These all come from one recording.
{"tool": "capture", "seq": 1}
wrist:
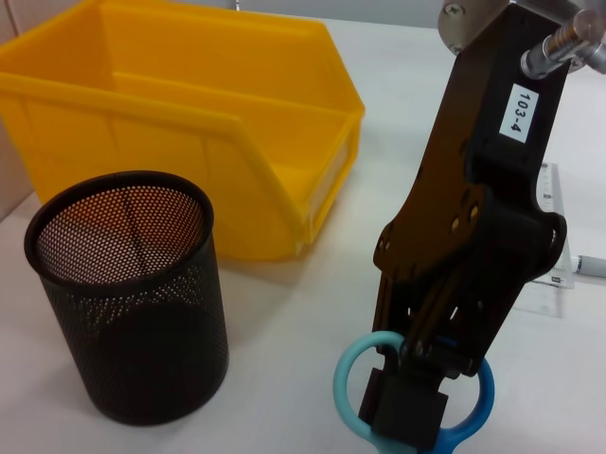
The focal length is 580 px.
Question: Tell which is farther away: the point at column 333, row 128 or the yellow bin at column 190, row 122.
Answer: the point at column 333, row 128

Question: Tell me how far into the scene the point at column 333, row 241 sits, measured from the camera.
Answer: around 16.1 in

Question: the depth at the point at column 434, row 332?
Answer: around 7.8 in

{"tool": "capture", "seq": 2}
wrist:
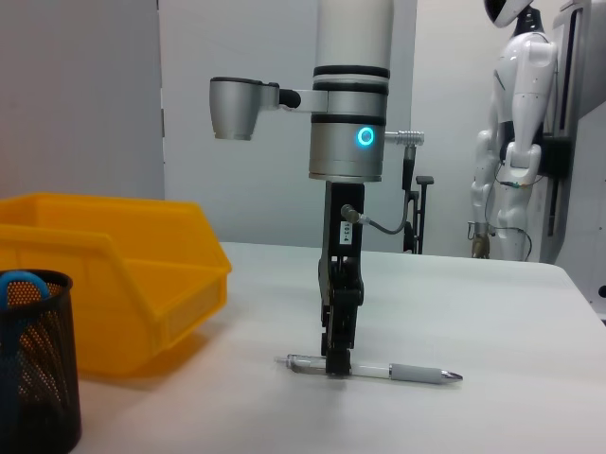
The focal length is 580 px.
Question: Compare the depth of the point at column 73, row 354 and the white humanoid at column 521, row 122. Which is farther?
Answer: the white humanoid at column 521, row 122

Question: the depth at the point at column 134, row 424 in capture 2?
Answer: around 15.7 in

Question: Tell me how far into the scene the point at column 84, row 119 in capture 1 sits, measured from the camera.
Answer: around 13.6 in

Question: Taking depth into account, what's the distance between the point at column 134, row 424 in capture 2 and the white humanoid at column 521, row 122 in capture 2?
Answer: around 66.3 in

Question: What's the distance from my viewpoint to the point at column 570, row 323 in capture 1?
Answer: around 13.8 in

